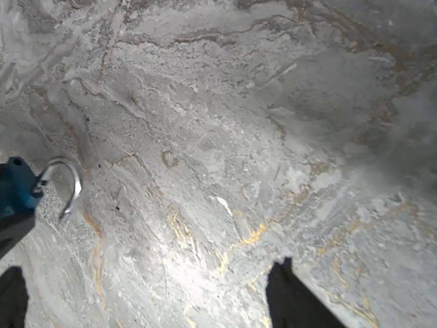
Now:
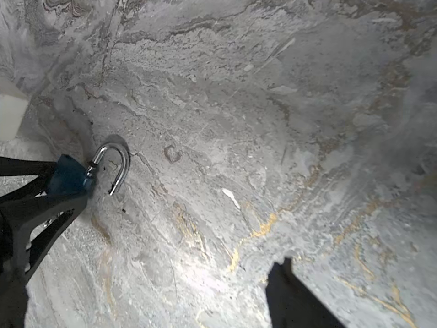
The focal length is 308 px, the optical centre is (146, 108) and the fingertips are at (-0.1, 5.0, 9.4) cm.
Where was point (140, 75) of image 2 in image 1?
[141, 78]
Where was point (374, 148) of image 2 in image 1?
[359, 174]
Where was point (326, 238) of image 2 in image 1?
[310, 250]
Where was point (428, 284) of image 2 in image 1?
[393, 296]
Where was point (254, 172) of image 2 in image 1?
[248, 185]
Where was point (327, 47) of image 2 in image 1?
[325, 76]
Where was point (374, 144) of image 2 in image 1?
[360, 170]
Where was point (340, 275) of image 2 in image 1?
[319, 283]
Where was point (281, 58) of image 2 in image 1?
[282, 80]
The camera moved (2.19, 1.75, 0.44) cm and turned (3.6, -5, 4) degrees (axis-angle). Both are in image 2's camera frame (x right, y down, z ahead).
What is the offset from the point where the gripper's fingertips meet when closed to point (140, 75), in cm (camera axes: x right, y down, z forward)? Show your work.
In image 1: (141, 78)
Lens distortion: small
Without the rotation = (141, 78) rotated by (-3.6, 5, -4) degrees = (166, 97)
Parallax in x = 166 − 140 = 26 px
Pixels from centre = 166 − 146 = 20 px
Depth = (focal length × move right − pixels from centre × move ahead) / parallax = (308 × 2.19 − 20 × 0.44) / 26 = (674.52 − 8.8) / 26 = 665.72 / 26 = 25.6 cm
Right of the camera = (x − centre x) × depth / focal length = (140 − 146) × 25.6 / 308 = -0.5 cm
Down from the camera = (y − centre y) × depth / focal length = (75 − 108) × 25.6 / 308 = -2.7 cm
From the fingertips = (right, down, depth) − fingertips = (-0.5, -2.7, 25.6) − (-0.1, 5.0, 9.4) = (-0.4, -7.7, 16.2) cm
Would closing now pinch that exact spot? no
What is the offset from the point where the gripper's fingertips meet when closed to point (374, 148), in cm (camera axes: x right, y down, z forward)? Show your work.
In image 1: (359, 174)
Lens distortion: small
Without the rotation = (359, 174) rotated by (-3.6, 5, -4) degrees = (410, 183)
Parallax in x = 410 − 374 = 36 px
Pixels from centre = 410 − 146 = 264 px
Depth = (focal length × move right − pixels from centre × move ahead) / parallax = (308 × 2.19 − 264 × 0.44) / 36 = (674.52 − 116.16) / 36 = 558.36 / 36 = 15.5 cm
Right of the camera = (x − centre x) × depth / focal length = (374 − 146) × 15.5 / 308 = 11.5 cm
Down from the camera = (y − centre y) × depth / focal length = (148 − 108) × 15.5 / 308 = 2.0 cm
From the fingertips = (right, down, depth) − fingertips = (11.5, 2.0, 15.5) − (-0.1, 5.0, 9.4) = (11.6, -3.0, 6.1) cm
Would closing now pinch that exact spot? no
